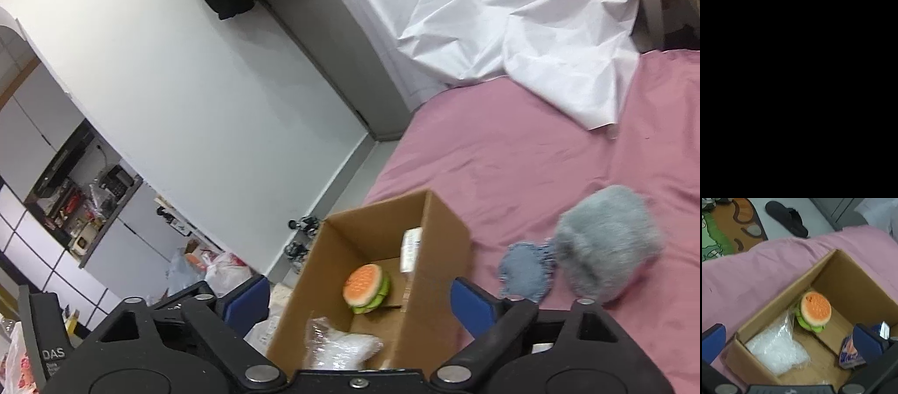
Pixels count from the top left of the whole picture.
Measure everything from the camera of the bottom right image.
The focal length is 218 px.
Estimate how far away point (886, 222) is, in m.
0.664
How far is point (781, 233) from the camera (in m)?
1.112
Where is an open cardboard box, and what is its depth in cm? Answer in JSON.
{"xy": [854, 278], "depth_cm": 30.8}
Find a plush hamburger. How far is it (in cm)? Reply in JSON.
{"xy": [814, 312], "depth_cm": 28.8}
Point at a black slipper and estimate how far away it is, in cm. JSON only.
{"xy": [788, 221], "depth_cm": 113.3}
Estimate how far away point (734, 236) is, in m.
0.967
